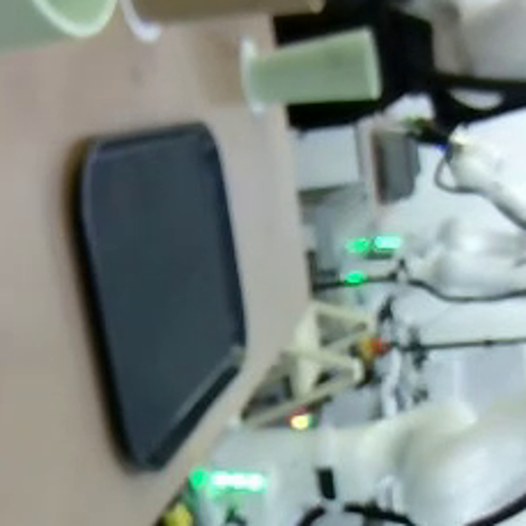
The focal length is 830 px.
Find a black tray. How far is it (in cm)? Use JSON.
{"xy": [164, 290], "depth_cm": 70.0}
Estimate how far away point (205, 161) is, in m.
0.815
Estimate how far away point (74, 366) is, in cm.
57.5
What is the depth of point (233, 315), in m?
0.866
